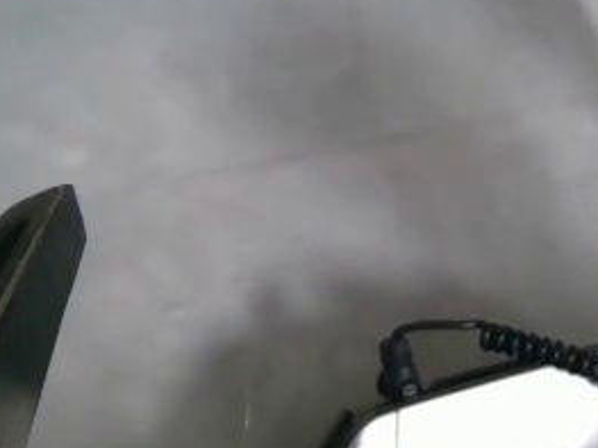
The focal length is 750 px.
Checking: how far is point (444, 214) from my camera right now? 0.829 m
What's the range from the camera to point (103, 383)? 0.769 m
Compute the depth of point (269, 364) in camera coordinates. 0.780 m
